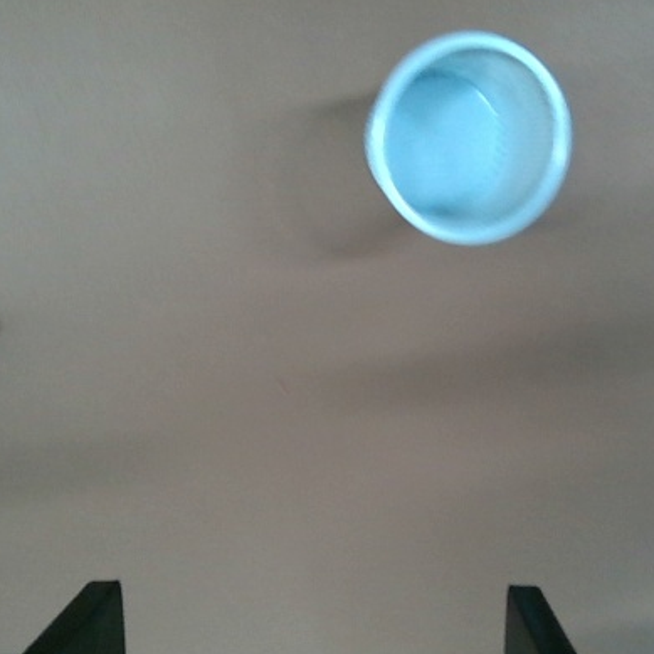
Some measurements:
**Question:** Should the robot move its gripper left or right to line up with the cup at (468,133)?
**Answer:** Right.

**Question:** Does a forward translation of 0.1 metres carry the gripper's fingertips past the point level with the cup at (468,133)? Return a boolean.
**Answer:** False

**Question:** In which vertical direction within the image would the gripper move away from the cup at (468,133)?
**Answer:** Down.

